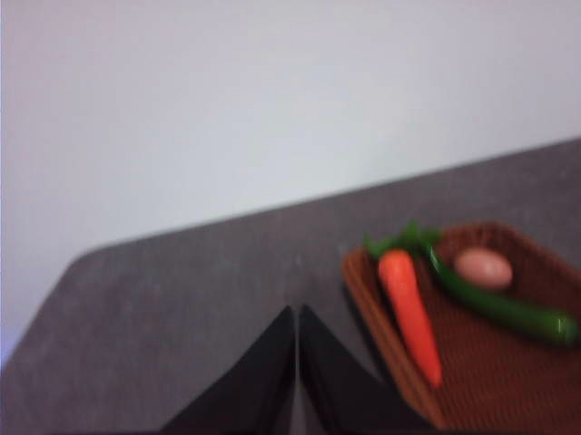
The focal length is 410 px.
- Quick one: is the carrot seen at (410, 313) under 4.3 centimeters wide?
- Yes.
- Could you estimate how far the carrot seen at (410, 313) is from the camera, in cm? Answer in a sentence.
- The carrot seen at (410, 313) appears at a camera distance of 38.5 centimeters.
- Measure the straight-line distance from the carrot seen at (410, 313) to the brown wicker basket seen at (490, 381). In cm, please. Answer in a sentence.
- The vector from the carrot seen at (410, 313) to the brown wicker basket seen at (490, 381) has a length of 8.4 centimeters.
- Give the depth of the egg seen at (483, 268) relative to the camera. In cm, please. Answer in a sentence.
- From the viewpoint of this photo, the egg seen at (483, 268) is 42.9 centimeters away.
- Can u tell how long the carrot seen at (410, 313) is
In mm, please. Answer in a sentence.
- Tip to tip, the carrot seen at (410, 313) measures about 134 millimeters.
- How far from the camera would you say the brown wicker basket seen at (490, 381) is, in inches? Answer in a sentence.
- From where the picture was taken, the brown wicker basket seen at (490, 381) is about 13.7 inches away.
